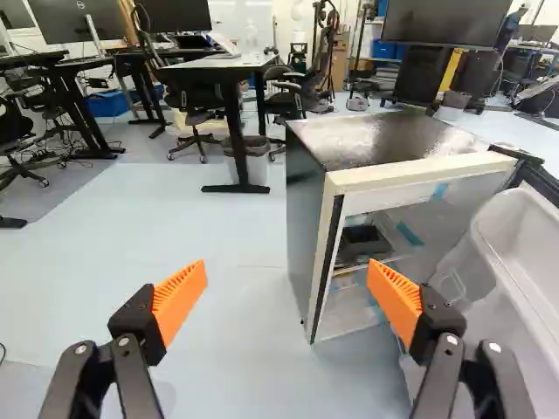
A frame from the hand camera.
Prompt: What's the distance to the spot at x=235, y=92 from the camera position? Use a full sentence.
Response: From where the picture was taken, the spot at x=235, y=92 is about 117.4 cm away.

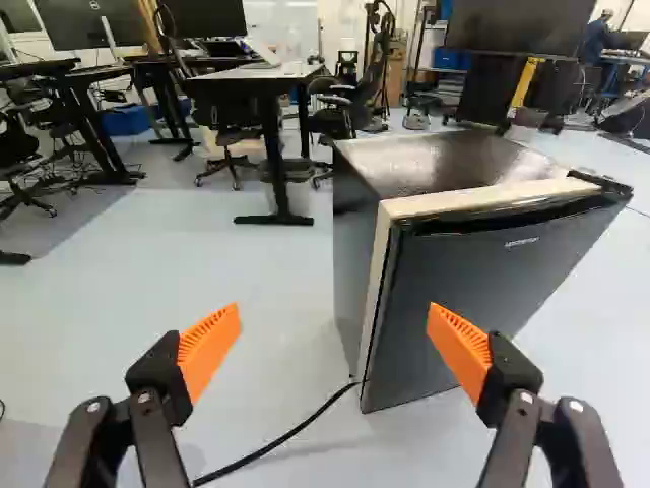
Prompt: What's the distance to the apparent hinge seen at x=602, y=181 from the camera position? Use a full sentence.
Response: From where the picture was taken, the apparent hinge seen at x=602, y=181 is about 44.3 cm away.

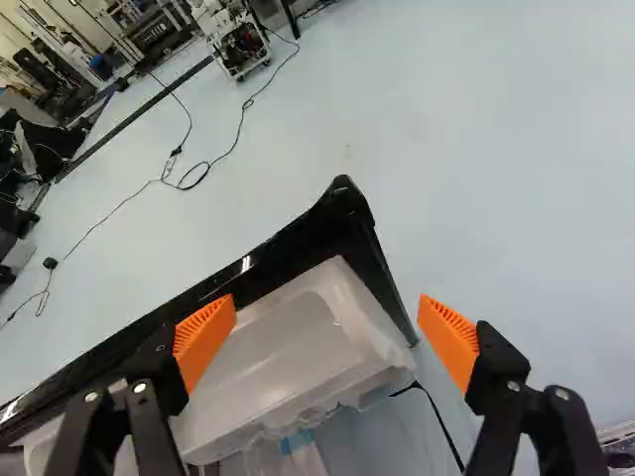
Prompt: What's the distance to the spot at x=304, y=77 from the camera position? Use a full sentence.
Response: From where the picture was taken, the spot at x=304, y=77 is about 203.9 cm away.

